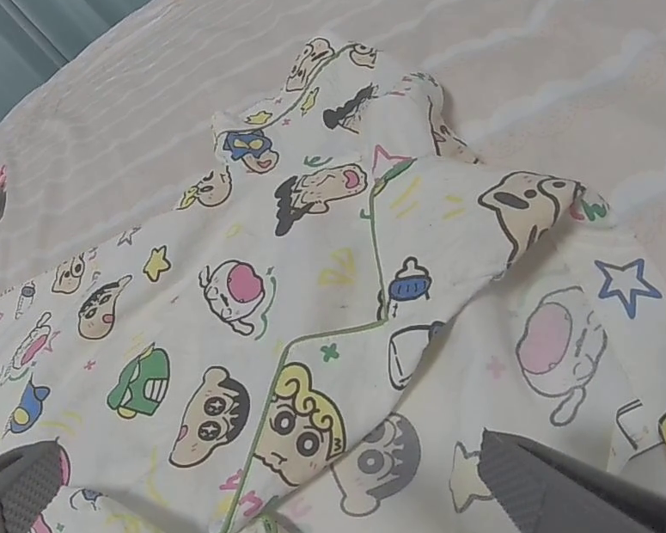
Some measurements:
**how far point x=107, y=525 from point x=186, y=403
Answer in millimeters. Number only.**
72

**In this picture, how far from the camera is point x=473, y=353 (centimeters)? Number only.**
16.0

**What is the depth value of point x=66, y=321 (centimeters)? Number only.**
29.0

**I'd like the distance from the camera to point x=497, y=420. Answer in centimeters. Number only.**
14.8

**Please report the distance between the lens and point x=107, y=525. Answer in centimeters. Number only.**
17.4

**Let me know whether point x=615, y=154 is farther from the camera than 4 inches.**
Yep

